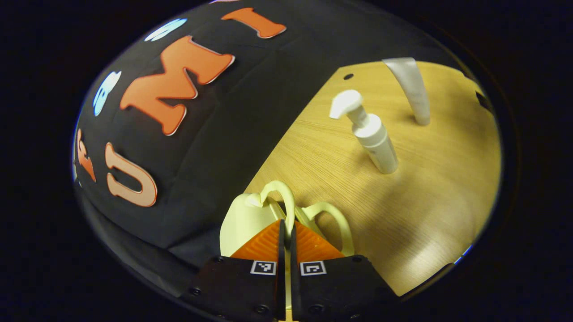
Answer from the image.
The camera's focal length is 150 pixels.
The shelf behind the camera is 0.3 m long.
Q: Which sits closer to the camera, pixel (191, 233) or pixel (354, 256), in this frame?
A: pixel (354, 256)
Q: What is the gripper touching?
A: The gripper is touching a pale yellow object with a curved handle.
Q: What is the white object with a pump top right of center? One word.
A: Bottle
Q: please estimate depth for pixel (386, 208)
[cm]
A: 20.0 cm
Q: In terms of distance to the camera, which is greater: the spot at (244, 218) or pixel (275, 233)?
A: the spot at (244, 218)
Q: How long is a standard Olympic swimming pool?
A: 50 meters
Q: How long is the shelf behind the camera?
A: The shelf behind the camera is 0.3 m long.
Q: How much farther away does pixel (259, 139) sit than pixel (253, 67)? [cm]
A: 20.1 cm
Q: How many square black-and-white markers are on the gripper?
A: There are two square markers on the gripper.
